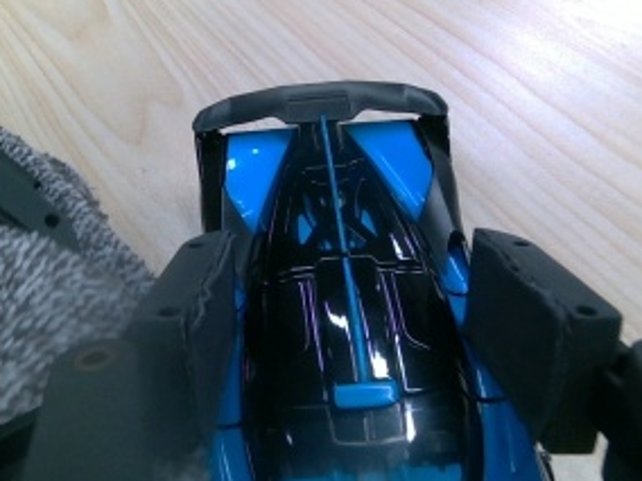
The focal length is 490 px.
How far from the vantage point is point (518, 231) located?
0.147 metres

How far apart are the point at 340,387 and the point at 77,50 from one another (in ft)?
0.661

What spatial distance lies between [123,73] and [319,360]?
0.169 m

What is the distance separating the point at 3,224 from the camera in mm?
93

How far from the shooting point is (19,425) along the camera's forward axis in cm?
5.9

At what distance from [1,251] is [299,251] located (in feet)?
0.175

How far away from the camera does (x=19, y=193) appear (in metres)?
0.097

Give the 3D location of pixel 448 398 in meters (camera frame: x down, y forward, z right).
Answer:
(0.025, 0.077, 0.020)

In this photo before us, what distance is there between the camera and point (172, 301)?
2.76 inches

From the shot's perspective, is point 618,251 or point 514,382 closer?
point 514,382

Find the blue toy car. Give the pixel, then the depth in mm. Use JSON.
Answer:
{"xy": [344, 308], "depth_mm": 82}

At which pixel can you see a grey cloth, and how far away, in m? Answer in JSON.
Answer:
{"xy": [1, 285], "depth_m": 0.082}

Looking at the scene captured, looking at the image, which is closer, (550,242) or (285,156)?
(285,156)

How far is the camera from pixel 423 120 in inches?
4.63

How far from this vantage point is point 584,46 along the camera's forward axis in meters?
0.197

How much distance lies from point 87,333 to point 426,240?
6.3cm

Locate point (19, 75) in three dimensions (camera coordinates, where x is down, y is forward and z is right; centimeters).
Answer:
(-6.9, 20.0, -12.6)

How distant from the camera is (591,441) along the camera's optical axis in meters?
0.071

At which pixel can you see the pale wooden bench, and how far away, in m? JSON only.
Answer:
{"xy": [625, 71], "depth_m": 0.187}

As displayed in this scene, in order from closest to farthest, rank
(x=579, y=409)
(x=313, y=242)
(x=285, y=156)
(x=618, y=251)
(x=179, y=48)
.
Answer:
1. (x=579, y=409)
2. (x=313, y=242)
3. (x=285, y=156)
4. (x=618, y=251)
5. (x=179, y=48)
